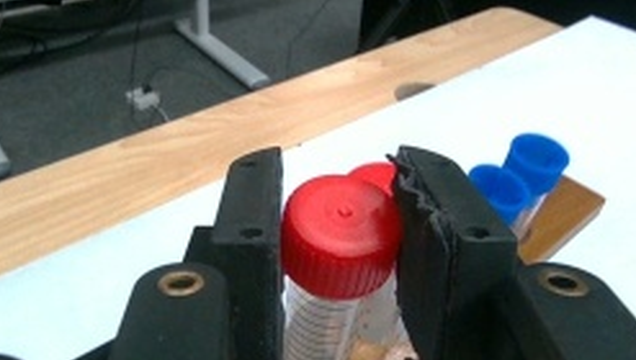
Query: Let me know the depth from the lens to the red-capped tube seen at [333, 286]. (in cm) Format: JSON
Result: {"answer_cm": 8.9}
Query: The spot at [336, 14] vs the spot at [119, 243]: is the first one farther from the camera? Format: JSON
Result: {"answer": true}
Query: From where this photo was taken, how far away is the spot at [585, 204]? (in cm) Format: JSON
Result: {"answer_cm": 20.6}
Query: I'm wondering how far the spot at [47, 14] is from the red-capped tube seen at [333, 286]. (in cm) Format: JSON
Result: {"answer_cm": 215.9}
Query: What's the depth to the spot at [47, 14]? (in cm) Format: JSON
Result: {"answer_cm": 192.3}
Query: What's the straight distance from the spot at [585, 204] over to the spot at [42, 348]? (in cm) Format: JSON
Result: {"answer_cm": 22.4}
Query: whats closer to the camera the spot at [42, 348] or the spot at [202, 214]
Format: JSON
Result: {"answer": "spot at [42, 348]"}
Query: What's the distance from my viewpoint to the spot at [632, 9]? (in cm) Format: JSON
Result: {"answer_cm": 107.1}
